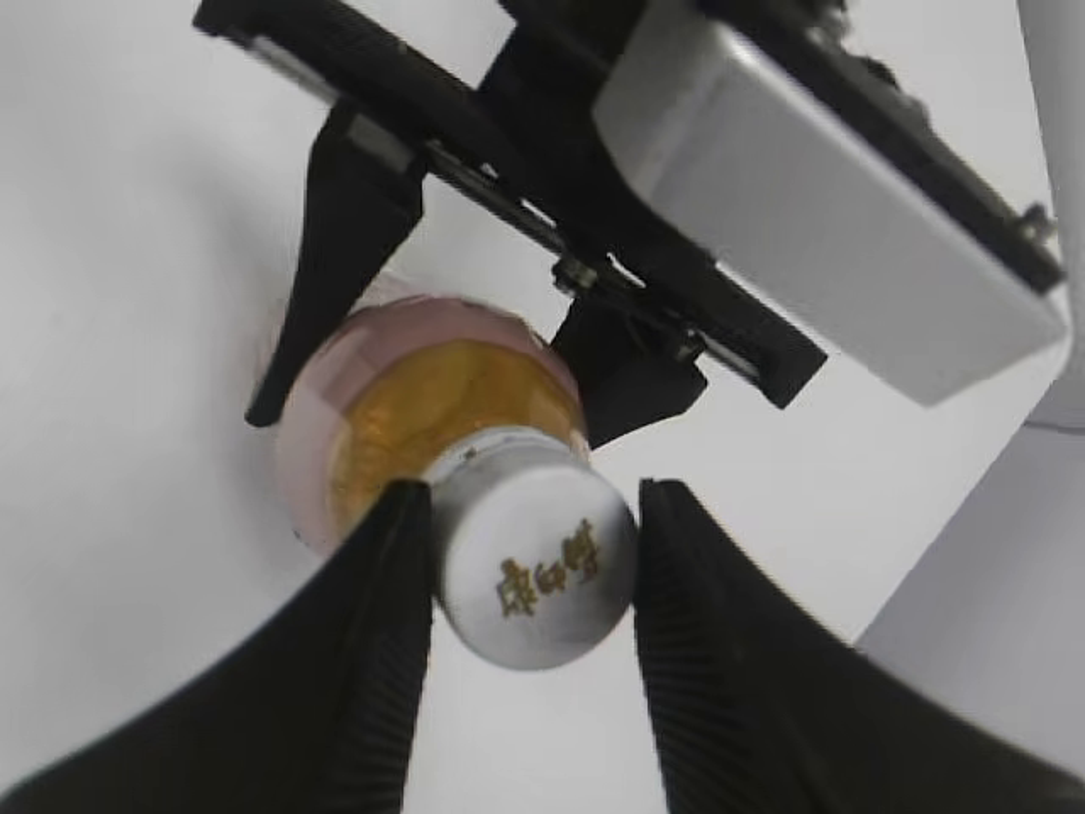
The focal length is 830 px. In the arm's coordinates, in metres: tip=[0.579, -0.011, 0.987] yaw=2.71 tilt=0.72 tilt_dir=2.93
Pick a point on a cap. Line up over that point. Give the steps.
Cap: pixel (536, 568)
Where the gripper would land: (538, 550)
Error right in the picture ≈ -0.003 m
Error up in the picture ≈ 0.000 m
Picture right, in the arm's axes = (cos(yaw), sin(yaw)) = (cos(2.71), sin(2.71)) = (-0.908, 0.418)
Picture up, in the arm's axes = (-sin(yaw), cos(yaw)) = (-0.418, -0.908)
Move = error right × picture right + error up × picture up = -0.003 × (-0.908, 0.418) + 0.000 × (-0.418, -0.908) = (0.003, -0.001) m
Target = tip + move = (0.579, -0.011) + (0.003, -0.001) = (0.582, -0.012) m
Distance to move = √(0.003² + (-0.001)²) = 0.003 m
Lined up before moving (within 0.02 m)? 0.003 < 0.02, so yes
